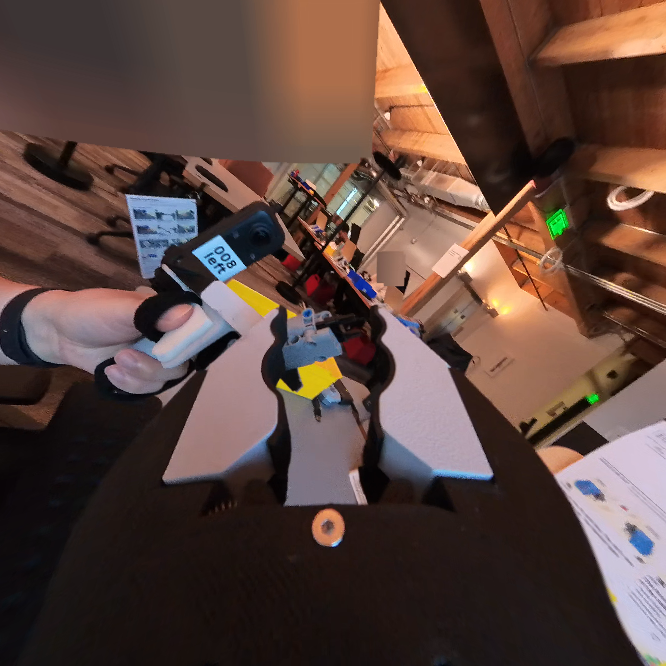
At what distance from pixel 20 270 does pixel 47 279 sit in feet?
0.30

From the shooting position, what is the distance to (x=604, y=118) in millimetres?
2688

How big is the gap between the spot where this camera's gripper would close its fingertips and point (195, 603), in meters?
0.12

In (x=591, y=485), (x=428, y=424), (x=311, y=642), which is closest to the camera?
(x=311, y=642)

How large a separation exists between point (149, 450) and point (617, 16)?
11.992 feet

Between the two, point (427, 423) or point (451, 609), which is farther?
point (427, 423)

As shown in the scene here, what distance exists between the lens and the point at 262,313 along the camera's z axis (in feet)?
2.41

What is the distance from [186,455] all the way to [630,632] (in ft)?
2.09

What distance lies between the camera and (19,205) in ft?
5.10

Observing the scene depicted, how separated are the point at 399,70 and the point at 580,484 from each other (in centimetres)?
566.8

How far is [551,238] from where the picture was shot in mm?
3902

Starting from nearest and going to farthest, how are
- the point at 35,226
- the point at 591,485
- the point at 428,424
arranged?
the point at 428,424 → the point at 591,485 → the point at 35,226

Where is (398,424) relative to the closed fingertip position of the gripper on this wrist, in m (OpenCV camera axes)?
(0.019, 0.037, -0.079)

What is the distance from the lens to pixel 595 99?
2602 millimetres

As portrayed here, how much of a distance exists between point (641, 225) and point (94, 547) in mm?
5237

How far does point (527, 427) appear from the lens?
2015 mm

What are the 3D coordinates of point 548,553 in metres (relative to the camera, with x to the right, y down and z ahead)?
(0.039, 0.040, 0.050)

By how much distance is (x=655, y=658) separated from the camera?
13.77 inches

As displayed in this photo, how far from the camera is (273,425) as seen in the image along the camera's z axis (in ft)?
0.24

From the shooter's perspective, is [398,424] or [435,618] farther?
[398,424]

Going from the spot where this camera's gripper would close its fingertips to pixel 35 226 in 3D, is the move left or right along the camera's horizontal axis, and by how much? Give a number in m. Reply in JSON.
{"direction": "left", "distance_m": 1.614}

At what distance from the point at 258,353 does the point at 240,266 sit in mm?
193

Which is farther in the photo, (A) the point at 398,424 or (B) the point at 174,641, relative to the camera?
(A) the point at 398,424

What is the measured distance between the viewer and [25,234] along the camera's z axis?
143.1 cm

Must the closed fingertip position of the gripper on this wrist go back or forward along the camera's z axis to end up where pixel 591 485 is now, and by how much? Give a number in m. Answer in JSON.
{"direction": "forward", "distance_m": 0.311}

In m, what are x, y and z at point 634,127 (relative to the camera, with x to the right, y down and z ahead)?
(2.751, -1.875, 2.545)

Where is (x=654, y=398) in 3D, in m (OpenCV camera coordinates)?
(3.764, 0.770, 3.272)
